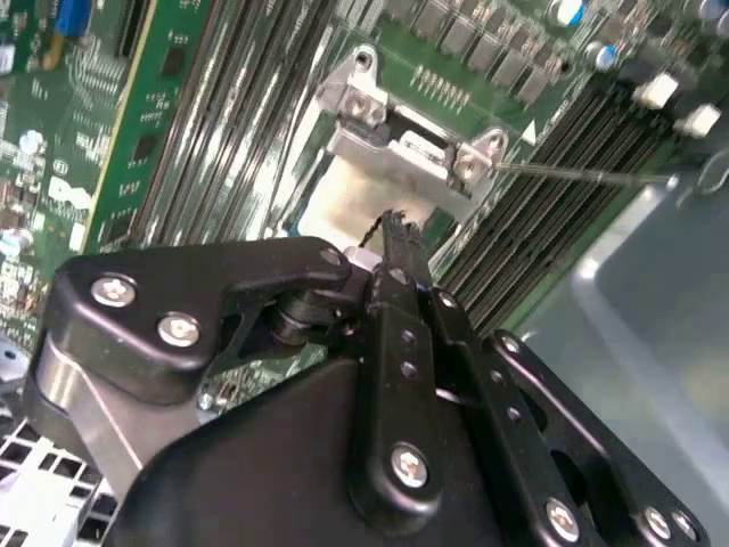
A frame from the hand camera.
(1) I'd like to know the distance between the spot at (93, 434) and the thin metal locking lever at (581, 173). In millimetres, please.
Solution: approximately 174mm
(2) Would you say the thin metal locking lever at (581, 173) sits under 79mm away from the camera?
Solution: no
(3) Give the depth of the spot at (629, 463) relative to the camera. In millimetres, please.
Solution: approximately 93mm
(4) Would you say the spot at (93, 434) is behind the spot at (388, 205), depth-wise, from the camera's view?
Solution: no
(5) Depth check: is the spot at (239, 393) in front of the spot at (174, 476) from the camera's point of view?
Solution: no
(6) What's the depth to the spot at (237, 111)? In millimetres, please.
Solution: approximately 158mm
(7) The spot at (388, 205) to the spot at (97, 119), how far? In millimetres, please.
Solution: approximately 110mm
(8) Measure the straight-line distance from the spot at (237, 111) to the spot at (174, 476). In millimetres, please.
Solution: approximately 135mm
